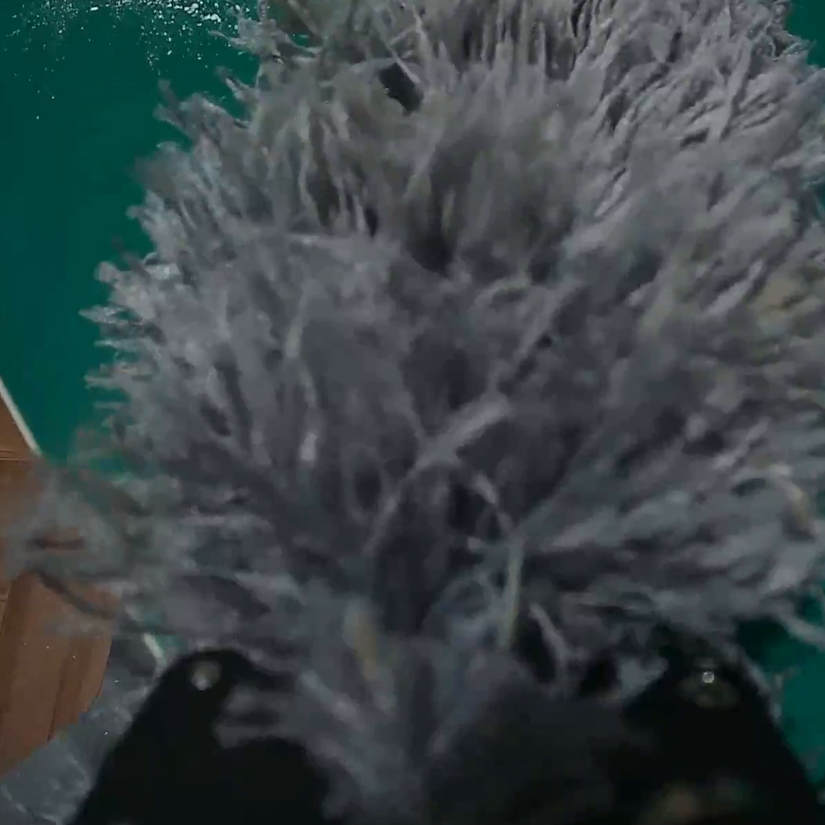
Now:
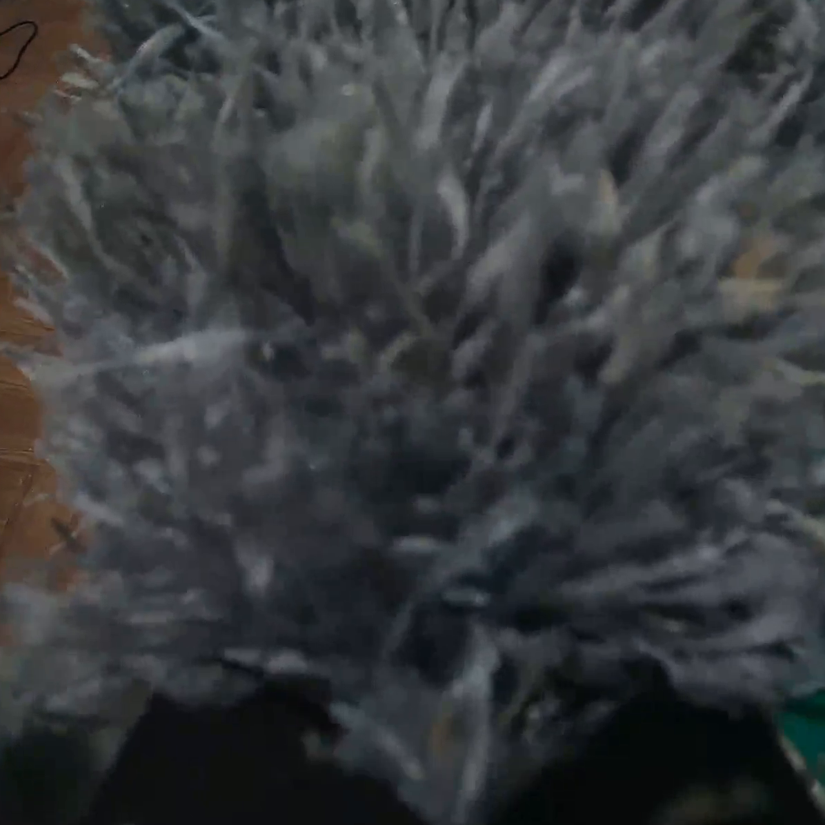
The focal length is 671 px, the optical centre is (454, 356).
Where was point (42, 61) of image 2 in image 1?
out of view
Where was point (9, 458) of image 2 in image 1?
out of view
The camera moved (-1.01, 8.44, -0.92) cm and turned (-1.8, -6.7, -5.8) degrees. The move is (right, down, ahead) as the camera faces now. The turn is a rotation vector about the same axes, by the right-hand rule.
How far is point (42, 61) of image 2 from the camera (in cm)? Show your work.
In image 1: out of view, so can't triangulate
Depth ≈ 148.3 cm
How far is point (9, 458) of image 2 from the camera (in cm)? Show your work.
In image 1: out of view, so can't triangulate
Depth ≈ 97.3 cm
